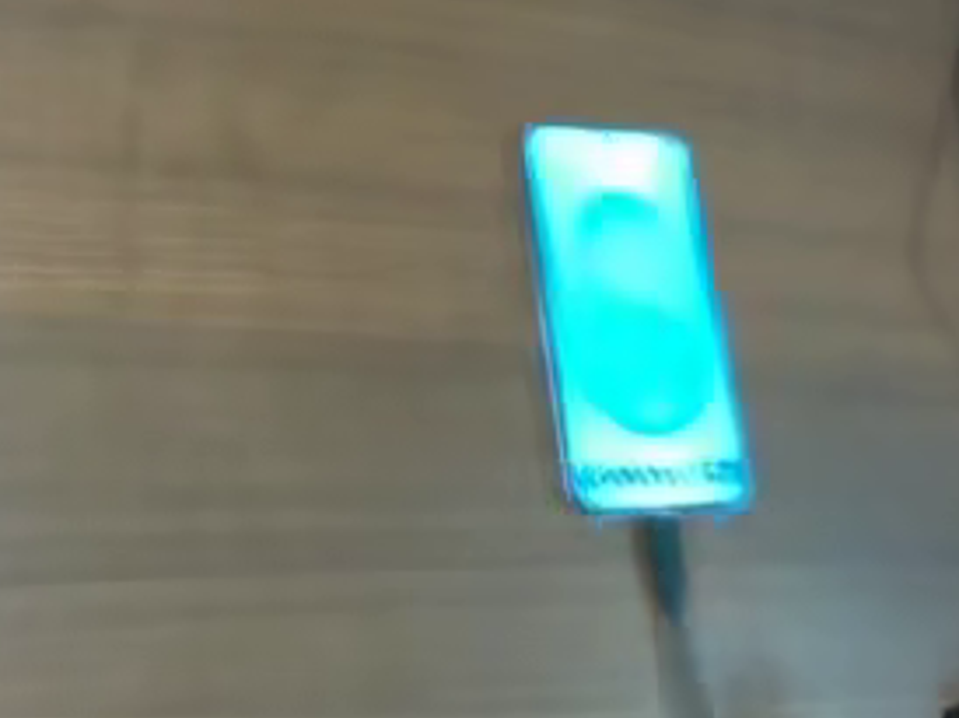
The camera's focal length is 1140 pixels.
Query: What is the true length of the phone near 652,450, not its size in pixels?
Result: I'd put the phone near 652,450 at 0.145 m.
